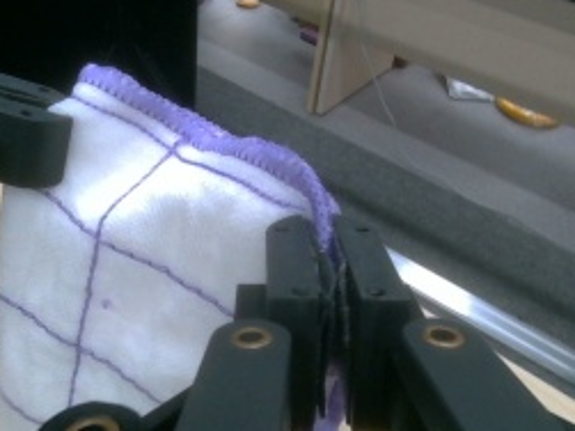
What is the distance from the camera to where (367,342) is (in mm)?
77

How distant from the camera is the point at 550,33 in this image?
49.75 inches

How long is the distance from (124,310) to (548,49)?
1431 mm

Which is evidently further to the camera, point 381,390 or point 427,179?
point 427,179

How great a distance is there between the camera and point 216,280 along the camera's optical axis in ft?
0.383

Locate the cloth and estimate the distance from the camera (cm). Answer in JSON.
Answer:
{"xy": [131, 257], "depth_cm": 12.7}

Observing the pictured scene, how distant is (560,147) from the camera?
1.850 meters

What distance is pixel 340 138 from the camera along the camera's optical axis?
172.2 centimetres

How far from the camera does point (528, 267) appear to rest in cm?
140.0

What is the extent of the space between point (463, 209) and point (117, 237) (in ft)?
5.005

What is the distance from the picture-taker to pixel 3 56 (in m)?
1.216

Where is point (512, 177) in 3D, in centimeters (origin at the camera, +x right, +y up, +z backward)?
(74.5, 12.5, -168.1)

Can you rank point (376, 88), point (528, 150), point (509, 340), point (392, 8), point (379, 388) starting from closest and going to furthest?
point (379, 388), point (509, 340), point (392, 8), point (528, 150), point (376, 88)

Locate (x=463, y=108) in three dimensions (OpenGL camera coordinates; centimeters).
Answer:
(68.3, 41.3, -196.2)

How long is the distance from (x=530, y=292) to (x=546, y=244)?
0.692 ft

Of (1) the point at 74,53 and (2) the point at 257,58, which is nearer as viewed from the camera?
(1) the point at 74,53

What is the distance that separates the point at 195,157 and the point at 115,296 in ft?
0.140

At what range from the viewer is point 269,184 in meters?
0.115
